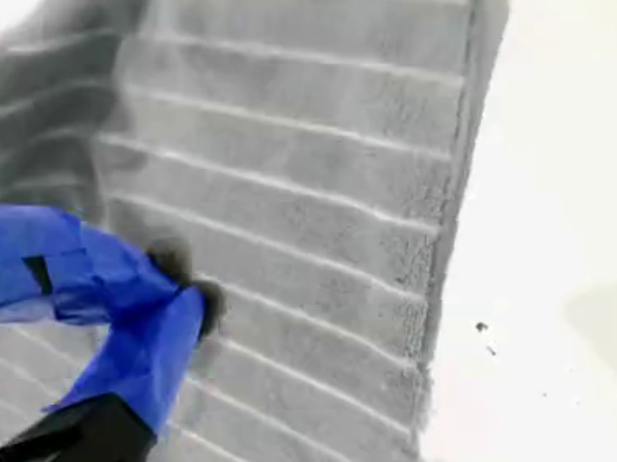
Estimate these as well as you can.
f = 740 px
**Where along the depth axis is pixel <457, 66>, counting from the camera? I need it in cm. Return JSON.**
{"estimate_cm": 23.9}

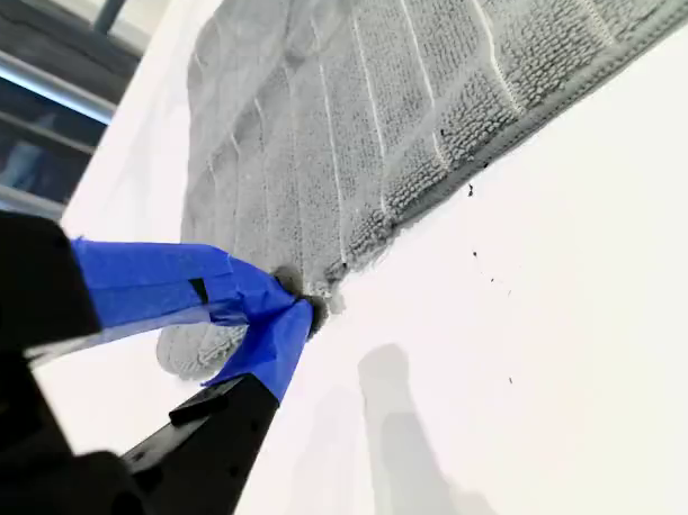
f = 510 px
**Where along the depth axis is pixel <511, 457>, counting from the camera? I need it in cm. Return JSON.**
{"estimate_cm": 11.7}

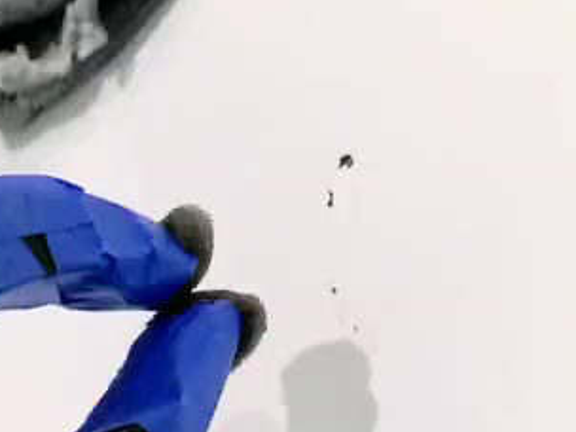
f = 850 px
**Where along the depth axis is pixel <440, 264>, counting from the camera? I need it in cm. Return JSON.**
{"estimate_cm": 16.1}

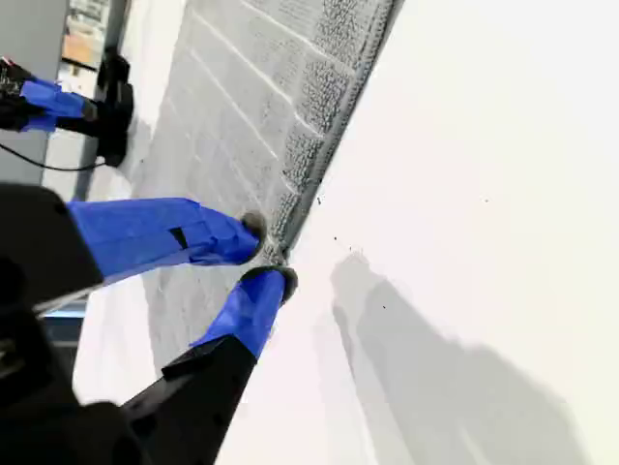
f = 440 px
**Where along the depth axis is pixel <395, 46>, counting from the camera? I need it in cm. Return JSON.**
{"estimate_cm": 15.0}

